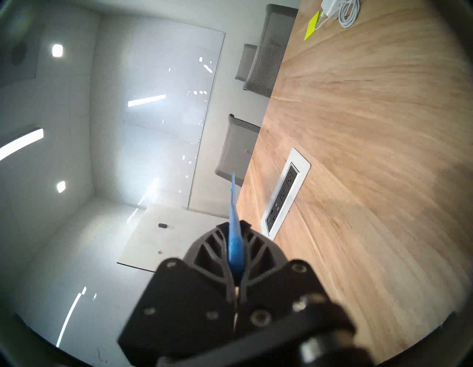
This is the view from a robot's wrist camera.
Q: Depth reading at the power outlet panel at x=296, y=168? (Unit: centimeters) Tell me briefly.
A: Roughly 40.0 centimeters.
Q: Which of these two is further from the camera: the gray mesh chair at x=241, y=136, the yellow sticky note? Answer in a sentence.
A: The more distant is the gray mesh chair.
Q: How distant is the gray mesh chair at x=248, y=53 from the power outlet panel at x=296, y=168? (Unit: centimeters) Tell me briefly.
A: Best guess: 227.2 centimeters.
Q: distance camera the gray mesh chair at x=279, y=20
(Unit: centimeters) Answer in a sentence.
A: The gray mesh chair at x=279, y=20 sits about 76.3 centimeters away.
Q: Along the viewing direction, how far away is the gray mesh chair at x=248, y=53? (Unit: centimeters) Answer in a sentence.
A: That's 208.6 centimeters.
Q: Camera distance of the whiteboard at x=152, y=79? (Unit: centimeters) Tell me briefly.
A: Roughly 234.0 centimeters.
